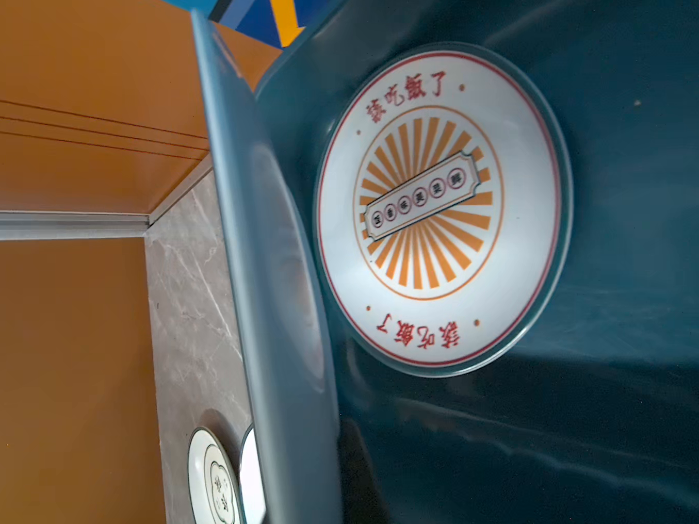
<question>What's the range from the camera to the spot at (232,152) in cm?</question>
<answer>The spot at (232,152) sits about 6.4 centimetres away.</answer>
<question>Which sits further from the lens, the spot at (49,39) or the spot at (639,36)?</question>
<answer>That's the spot at (49,39).</answer>
<question>the depth at the spot at (644,89) in cm?</question>
<answer>Depth: 14.7 centimetres.</answer>
<question>So how far away from us is the spot at (111,116) in this picture in cm?</question>
<answer>Estimated at 38.7 centimetres.</answer>
